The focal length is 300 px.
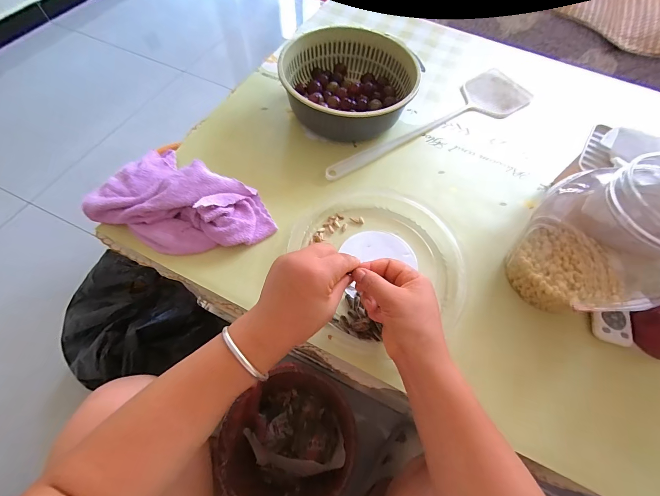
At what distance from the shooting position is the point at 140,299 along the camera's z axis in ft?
2.186

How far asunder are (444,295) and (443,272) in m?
0.034

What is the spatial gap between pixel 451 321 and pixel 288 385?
409 mm

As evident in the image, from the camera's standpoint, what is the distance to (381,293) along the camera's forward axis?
0.993 ft

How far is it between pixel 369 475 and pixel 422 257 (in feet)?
1.819

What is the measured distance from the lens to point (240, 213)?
416mm

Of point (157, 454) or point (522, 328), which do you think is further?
point (522, 328)

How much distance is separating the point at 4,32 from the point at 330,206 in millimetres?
1933

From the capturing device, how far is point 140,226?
0.398 metres

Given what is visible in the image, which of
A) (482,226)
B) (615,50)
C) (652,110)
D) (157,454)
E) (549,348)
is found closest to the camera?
(157,454)

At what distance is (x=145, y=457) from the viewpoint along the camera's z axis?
0.851 feet

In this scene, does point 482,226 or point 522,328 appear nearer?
point 522,328

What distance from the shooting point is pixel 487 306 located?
39.2cm

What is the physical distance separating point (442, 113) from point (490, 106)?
0.097 metres

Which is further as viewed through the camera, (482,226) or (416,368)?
(482,226)

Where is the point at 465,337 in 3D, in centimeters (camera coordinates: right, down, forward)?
(16.7, 11.0, 37.5)

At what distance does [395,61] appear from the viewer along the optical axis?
53.5 centimetres

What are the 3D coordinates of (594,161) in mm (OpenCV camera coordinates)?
(328, -107, 378)

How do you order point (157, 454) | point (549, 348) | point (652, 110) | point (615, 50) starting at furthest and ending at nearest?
1. point (615, 50)
2. point (652, 110)
3. point (549, 348)
4. point (157, 454)

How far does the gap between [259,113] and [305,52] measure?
140 millimetres

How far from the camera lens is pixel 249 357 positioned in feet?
0.909

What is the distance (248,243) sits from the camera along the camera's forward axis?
16.09 inches

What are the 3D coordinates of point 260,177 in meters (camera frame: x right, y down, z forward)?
(-0.105, -0.106, 0.462)
